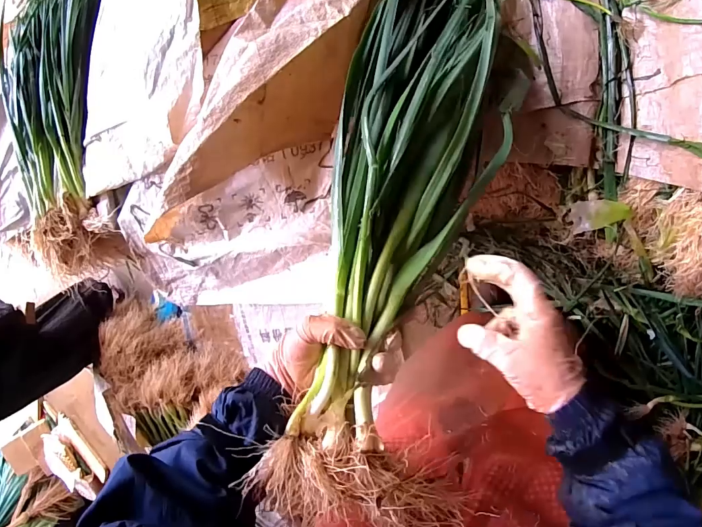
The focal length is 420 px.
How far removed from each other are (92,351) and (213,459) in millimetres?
1456

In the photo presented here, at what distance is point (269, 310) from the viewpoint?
4.436 ft

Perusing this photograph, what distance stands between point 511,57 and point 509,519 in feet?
1.837

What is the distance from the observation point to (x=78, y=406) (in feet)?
7.914

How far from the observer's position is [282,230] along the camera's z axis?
1.900ft

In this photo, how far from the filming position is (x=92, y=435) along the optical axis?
247.7cm

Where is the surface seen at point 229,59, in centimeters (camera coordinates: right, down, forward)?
(-14.0, -21.3, 39.4)

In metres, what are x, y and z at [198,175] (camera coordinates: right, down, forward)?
(-0.149, -0.083, 0.374)

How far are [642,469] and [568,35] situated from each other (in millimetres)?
519

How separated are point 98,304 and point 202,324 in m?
0.492

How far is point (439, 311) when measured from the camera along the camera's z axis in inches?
42.89

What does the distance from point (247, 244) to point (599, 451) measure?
1.634ft

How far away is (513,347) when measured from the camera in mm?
296

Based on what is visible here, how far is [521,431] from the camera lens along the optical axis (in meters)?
0.428

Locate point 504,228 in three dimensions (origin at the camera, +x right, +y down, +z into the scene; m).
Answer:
(0.265, -0.062, 0.685)

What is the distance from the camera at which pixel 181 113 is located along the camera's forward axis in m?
0.507

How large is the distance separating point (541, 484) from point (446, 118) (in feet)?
1.271

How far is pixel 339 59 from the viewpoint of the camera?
0.427 metres
